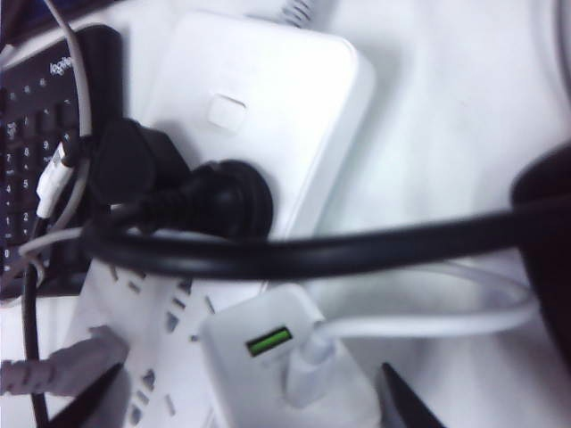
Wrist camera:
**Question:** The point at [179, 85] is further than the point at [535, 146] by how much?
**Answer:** 4.0 cm

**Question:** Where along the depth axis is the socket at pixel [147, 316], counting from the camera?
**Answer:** 16.4 cm

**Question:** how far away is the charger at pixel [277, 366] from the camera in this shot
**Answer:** 9.6 cm

